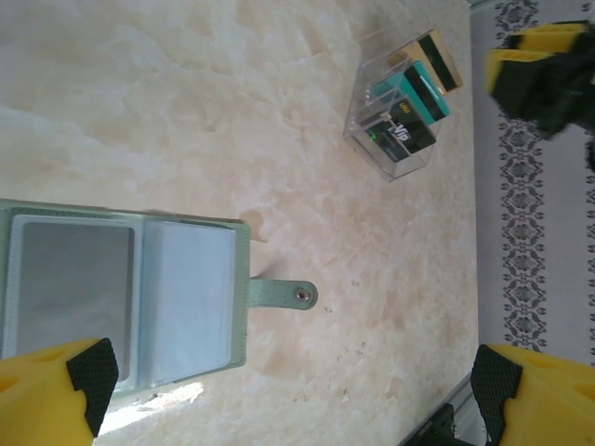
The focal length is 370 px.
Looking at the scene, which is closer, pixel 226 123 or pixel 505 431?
pixel 505 431

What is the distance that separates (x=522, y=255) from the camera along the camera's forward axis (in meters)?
0.690

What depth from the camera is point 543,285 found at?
669mm

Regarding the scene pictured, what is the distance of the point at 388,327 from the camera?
440 millimetres

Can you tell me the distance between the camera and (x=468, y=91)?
2.272ft

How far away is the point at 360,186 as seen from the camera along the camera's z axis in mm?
400

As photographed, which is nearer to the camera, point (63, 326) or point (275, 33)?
point (63, 326)

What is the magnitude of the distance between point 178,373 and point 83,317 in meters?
0.069

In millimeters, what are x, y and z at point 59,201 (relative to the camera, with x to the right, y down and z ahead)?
(-119, -13, 187)

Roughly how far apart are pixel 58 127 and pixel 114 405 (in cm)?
15.4

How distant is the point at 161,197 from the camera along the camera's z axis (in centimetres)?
22.9

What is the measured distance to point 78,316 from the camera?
186 millimetres

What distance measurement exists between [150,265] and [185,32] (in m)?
0.156

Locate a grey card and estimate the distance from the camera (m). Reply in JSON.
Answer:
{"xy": [74, 283], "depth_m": 0.185}

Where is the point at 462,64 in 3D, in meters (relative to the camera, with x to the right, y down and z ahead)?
(0.317, -0.299, 0.671)

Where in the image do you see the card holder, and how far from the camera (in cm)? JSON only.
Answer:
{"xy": [240, 279], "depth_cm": 26.7}

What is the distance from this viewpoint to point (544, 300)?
668 mm

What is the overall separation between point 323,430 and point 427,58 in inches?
15.28

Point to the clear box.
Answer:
(395, 163)

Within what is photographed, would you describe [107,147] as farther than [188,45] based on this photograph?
No
